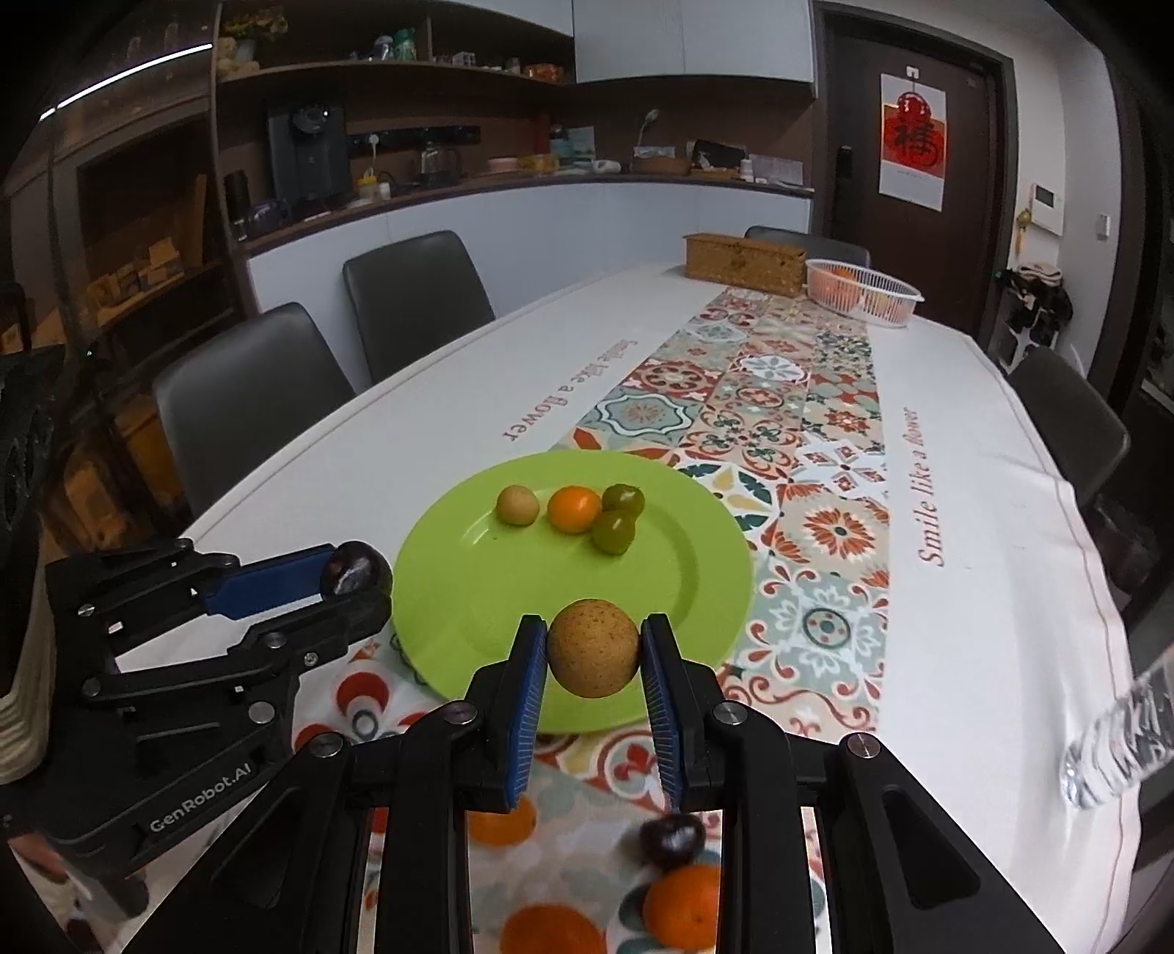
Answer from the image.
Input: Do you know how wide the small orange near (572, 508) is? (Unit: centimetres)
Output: approx. 3.2 cm
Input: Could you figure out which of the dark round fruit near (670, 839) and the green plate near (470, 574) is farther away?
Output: the green plate
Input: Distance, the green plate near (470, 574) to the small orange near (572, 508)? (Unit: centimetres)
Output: approx. 7.8 cm
